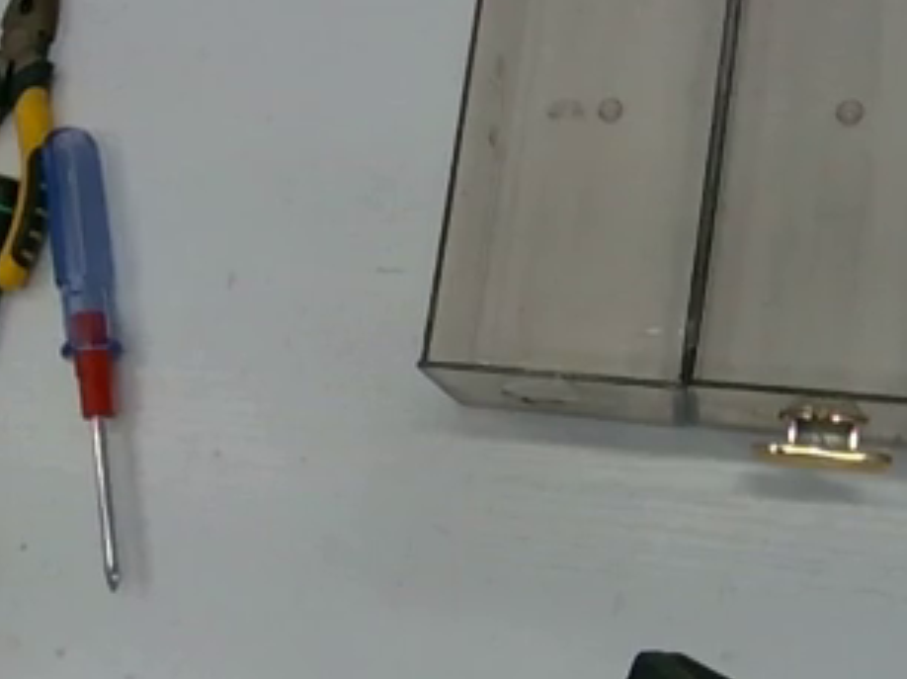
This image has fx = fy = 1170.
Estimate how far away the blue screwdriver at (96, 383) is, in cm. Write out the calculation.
Actual size ≈ 18.2 cm
Edge pixels: (68, 127), (118, 581)
Apparent size = √((118 − 68)² + (581 − 127)²) = 457 px
Distance from the camera = focal length × actual size ÷ apparent size = 1170 × 18.2 ÷ 457 = 46.6 cm
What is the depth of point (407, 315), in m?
0.427
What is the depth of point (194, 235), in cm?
45.8
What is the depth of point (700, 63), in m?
0.403
